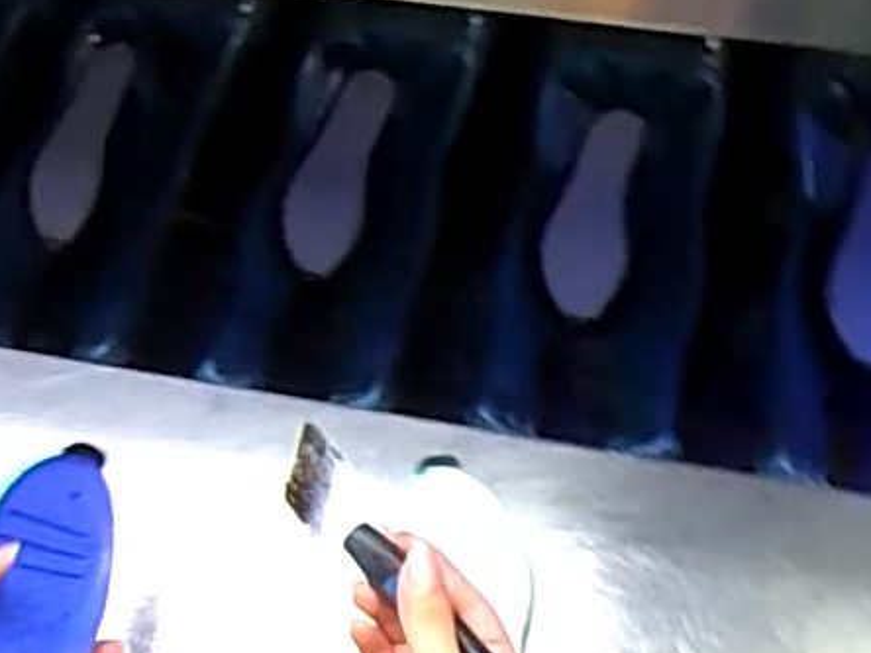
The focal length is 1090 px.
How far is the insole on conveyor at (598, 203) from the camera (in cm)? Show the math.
Opposite edges: (606, 111), (581, 322)
Real size ≈ 14.7 cm
Apparent size = √((606 − 581)² + (322 − 111)²) = 212 px
Depth = focal length × real size / apparent size = 1090 × 14.7 / 212 = 75.6 cm
